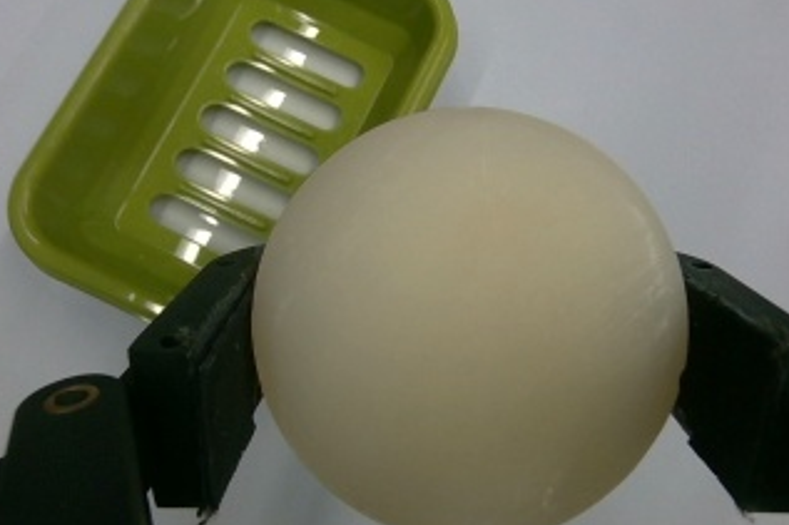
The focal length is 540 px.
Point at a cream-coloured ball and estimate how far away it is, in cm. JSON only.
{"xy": [471, 302], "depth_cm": 7.1}
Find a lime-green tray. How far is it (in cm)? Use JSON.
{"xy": [275, 48], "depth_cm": 19.0}
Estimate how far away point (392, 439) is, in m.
0.07
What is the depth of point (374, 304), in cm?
7.3
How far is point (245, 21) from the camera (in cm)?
18.8
